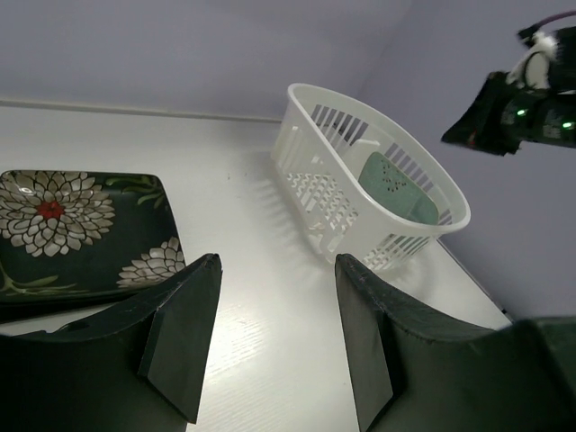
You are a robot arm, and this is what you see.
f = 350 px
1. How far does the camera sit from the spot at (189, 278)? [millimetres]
Around 111 millimetres.
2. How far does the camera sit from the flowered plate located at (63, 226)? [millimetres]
Around 411 millimetres.
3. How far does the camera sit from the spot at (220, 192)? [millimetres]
Around 624 millimetres.
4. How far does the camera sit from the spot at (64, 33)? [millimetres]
Around 558 millimetres.
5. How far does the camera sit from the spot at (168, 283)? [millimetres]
Around 107 millimetres.
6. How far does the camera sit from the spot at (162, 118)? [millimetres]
Around 708 millimetres.
